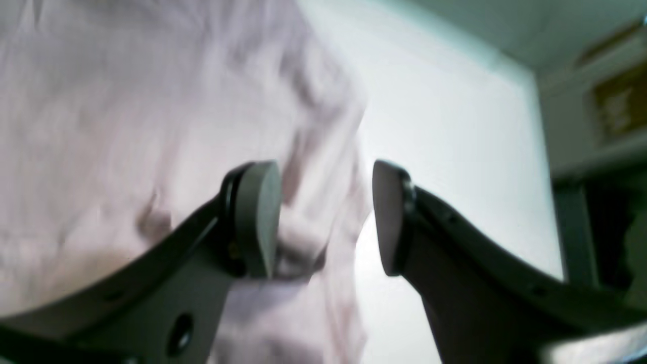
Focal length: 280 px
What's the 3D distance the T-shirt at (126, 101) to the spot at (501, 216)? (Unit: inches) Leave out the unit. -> 15.8
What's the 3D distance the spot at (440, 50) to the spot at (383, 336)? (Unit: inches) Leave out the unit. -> 15.0
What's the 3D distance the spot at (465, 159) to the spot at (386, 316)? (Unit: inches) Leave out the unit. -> 8.6
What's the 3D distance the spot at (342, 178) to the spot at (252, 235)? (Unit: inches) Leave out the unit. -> 7.0
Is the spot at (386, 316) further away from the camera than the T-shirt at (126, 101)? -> Yep.
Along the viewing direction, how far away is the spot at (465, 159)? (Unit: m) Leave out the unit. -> 0.347
